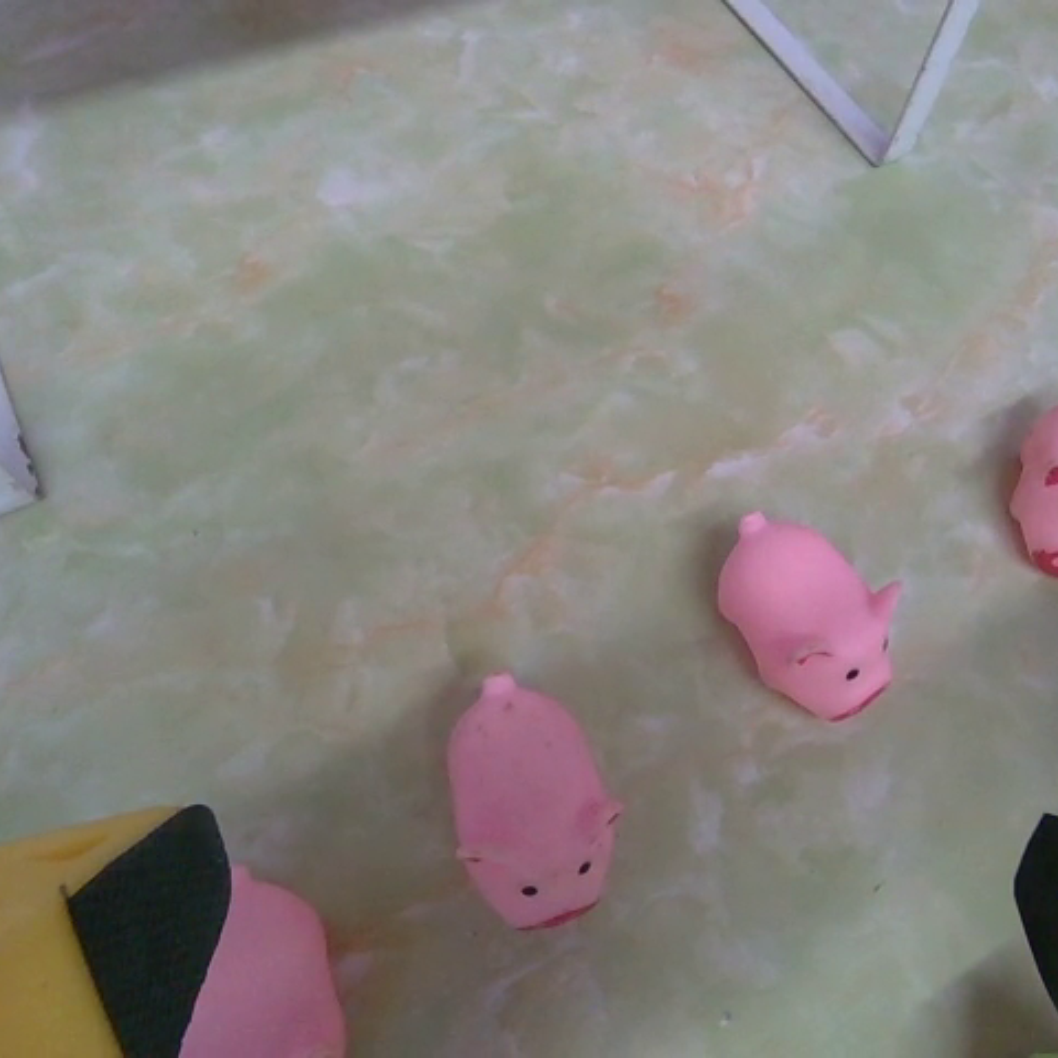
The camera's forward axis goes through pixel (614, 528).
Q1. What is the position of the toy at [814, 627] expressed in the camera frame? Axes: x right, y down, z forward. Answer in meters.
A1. (0.043, 0.021, 0.189)

